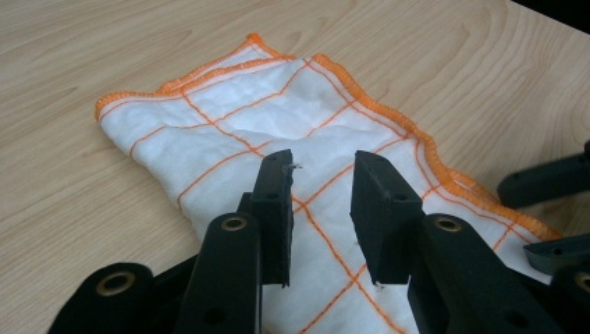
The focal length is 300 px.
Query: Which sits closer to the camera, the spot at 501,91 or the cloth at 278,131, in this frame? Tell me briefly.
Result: It looks like the cloth at 278,131 is nearer.
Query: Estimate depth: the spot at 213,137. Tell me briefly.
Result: The spot at 213,137 sits about 0.169 m away.
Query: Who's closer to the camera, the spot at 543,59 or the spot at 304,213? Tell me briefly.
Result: The spot at 304,213 is closest.
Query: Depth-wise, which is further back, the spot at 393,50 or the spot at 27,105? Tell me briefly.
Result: That would be the spot at 393,50.
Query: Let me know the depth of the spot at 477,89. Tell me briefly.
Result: Somewhere near 0.238 m.
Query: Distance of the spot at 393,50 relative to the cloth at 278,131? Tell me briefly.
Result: Close to 0.138 m.
